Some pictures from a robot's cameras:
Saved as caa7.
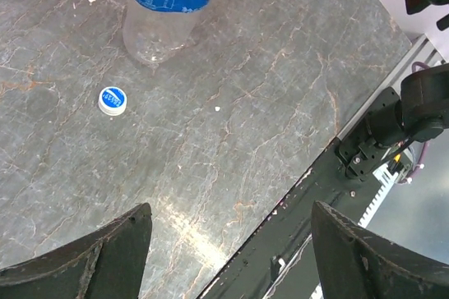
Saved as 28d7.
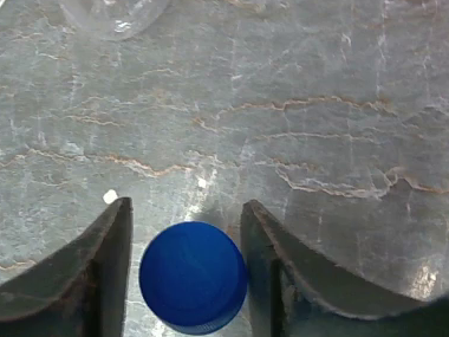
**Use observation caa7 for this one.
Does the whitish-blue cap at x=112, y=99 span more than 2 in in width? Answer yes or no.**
No.

